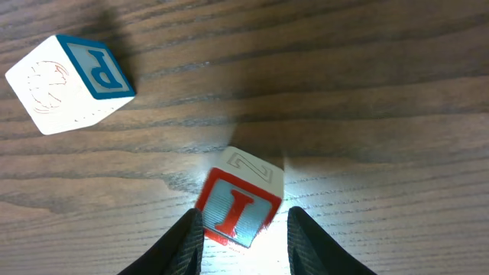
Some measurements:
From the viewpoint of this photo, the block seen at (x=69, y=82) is 9 cm away.
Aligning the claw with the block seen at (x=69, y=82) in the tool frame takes 7 cm left and 5 cm up.
